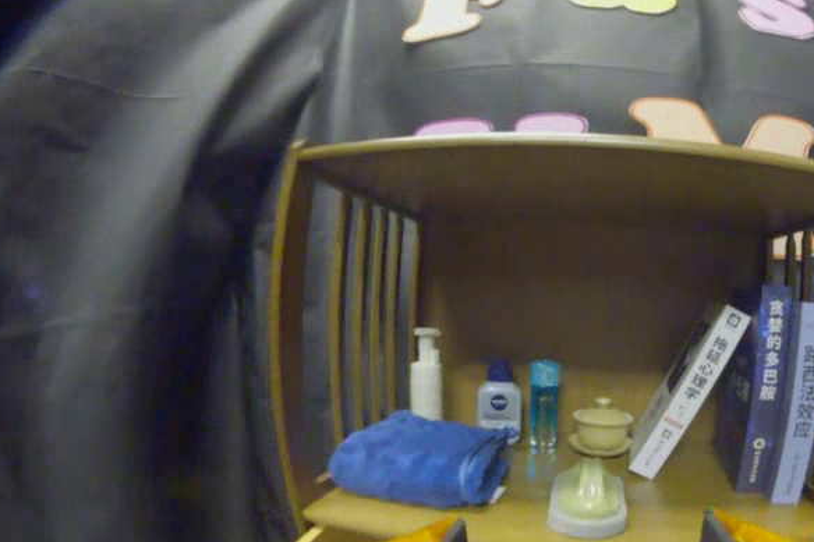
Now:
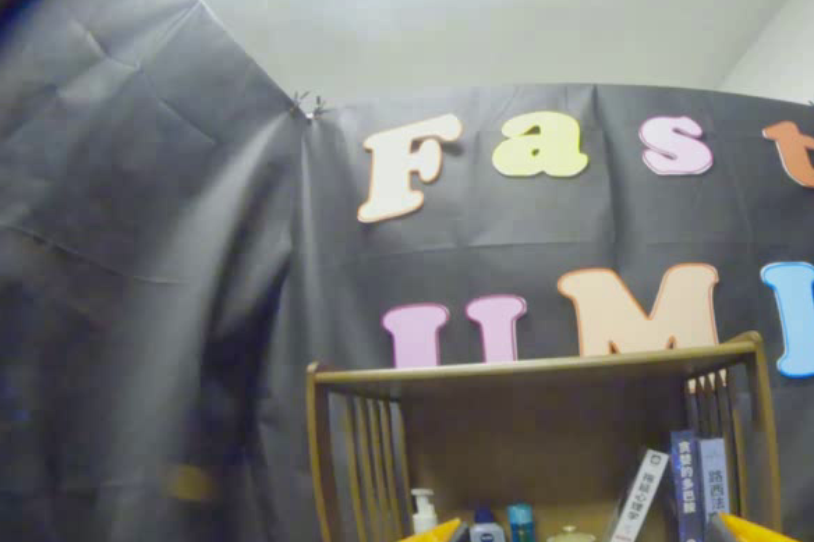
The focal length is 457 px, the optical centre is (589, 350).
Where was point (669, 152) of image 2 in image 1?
[769, 14]
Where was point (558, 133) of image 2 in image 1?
out of view
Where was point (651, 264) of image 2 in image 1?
[742, 107]
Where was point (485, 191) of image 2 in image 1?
[554, 17]
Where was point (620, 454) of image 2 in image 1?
[682, 314]
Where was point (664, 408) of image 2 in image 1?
[740, 268]
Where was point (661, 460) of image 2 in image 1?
[741, 322]
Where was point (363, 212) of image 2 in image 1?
[409, 33]
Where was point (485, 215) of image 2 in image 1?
[551, 37]
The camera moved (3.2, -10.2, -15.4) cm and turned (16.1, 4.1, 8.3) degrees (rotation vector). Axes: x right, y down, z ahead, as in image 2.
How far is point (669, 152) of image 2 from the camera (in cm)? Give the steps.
Same point in image 1: (769, 14)
Lens distortion: too large to triangulate
Estimated depth ≈ 110.0 cm
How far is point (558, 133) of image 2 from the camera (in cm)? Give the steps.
Same point in image 1: out of view, so can't triangulate
Estimated depth ≈ 108.5 cm
